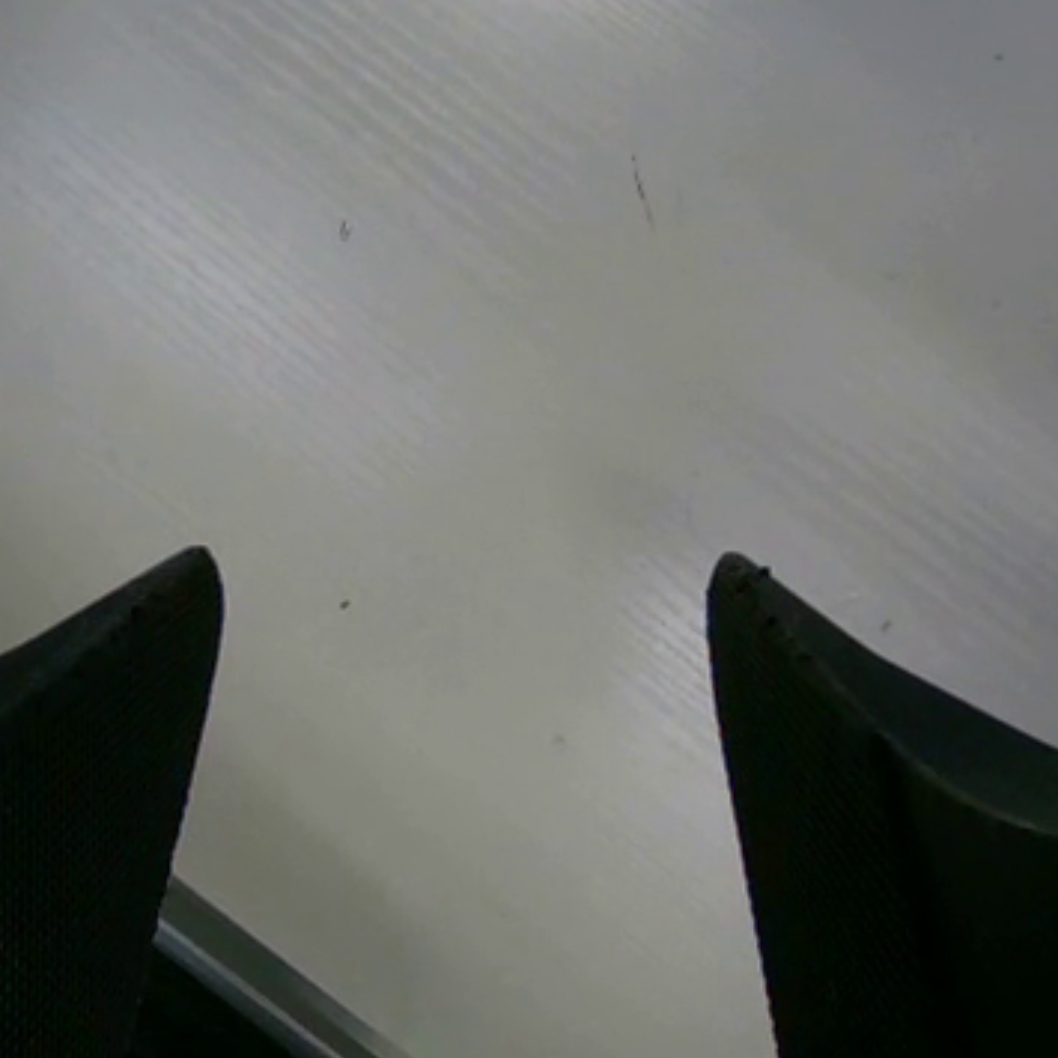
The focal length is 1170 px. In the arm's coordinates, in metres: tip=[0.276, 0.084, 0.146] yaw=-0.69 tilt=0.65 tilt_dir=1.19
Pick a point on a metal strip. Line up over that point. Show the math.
Metal strip: at (198, 940)
Going straight down, the gripper lands at: (617, 368)
Offset right in the picture ≈ -0.123 m
Offset up in the picture ≈ -0.182 m
Picture right, in the arm's axes = (cos(yaw), sin(yaw)) = (cos(-0.69), sin(-0.69)) = (0.771, -0.637)
Picture up, in the arm's axes = (-sin(yaw), cos(yaw)) = (0.637, 0.771)
Move = offset right × picture right + offset up × picture up = -0.123 × (0.771, -0.637) + (-0.182) × (0.637, 0.771) = (-0.211, -0.062) m
Goal = tip + move = (0.276, 0.084) + (-0.211, -0.062) = (0.065, 0.022) m
Distance to move = √((-0.211)² + (-0.062)²) = 0.220 m
Lined up before moving (within 0.02 m)? 0.220 ≥ 0.02, so no
